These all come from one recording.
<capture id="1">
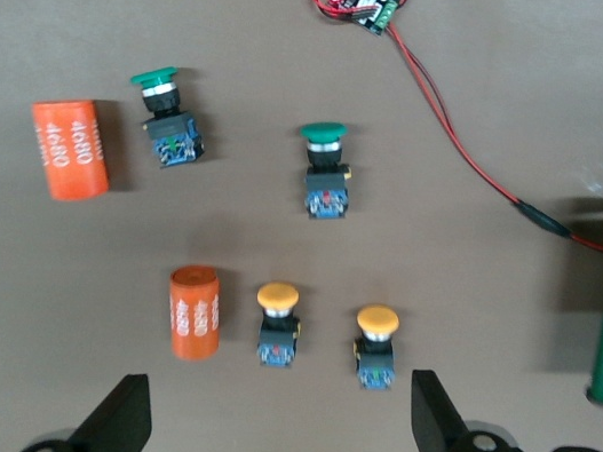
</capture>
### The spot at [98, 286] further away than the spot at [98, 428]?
yes

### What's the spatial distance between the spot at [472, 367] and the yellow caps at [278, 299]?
21.7 cm

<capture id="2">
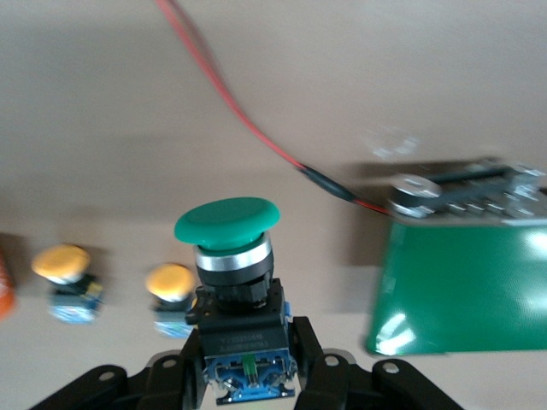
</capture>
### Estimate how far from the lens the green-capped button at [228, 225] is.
11.2 cm

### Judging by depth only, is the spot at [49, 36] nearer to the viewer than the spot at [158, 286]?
yes

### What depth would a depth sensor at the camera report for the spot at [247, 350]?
12.1 cm

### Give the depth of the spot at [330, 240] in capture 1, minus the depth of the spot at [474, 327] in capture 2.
12.9 cm

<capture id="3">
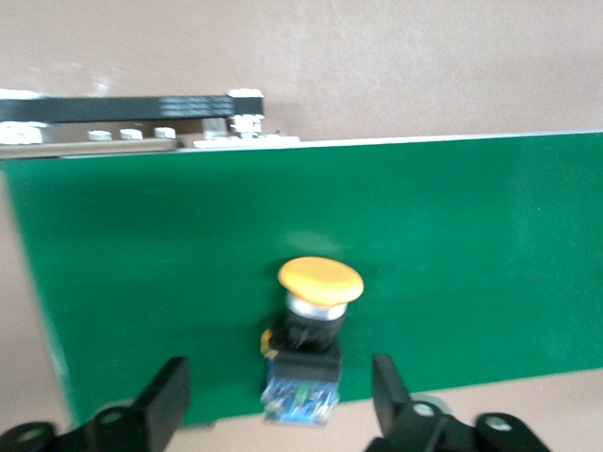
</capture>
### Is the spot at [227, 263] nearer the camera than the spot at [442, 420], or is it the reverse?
the spot at [442, 420]

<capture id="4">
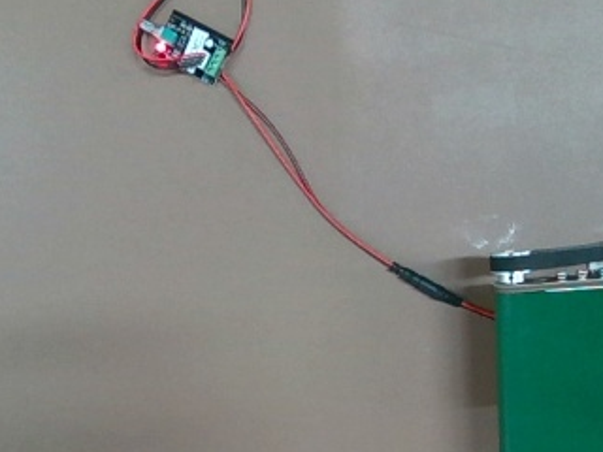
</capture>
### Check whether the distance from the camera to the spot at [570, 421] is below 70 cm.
yes

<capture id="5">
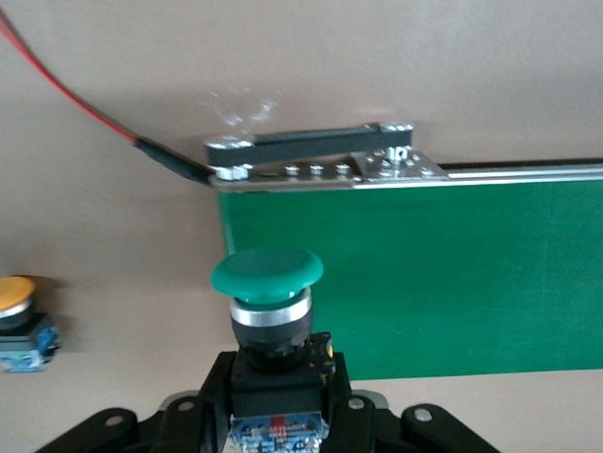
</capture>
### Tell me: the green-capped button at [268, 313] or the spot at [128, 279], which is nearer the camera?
the green-capped button at [268, 313]

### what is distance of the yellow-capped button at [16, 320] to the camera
30.2 cm

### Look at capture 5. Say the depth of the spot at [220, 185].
21.4 cm

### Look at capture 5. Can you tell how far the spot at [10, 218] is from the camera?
29.3 cm

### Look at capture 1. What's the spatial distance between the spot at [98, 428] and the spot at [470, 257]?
36.7 cm

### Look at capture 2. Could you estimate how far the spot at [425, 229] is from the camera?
23.7 cm

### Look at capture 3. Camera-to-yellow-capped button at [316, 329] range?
17.7 cm

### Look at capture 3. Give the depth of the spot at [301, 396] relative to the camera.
17.8 cm

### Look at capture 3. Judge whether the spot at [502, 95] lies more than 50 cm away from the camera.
no

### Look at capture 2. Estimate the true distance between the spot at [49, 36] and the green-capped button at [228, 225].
21.6 cm

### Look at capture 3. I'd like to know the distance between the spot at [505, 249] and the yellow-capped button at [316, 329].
11.4 cm

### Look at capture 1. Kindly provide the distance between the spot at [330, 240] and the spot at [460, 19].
21.8 cm

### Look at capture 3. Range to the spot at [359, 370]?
20.6 cm

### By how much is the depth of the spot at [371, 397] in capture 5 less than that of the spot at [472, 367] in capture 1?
18.8 cm

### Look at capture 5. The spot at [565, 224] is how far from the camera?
22.5 cm

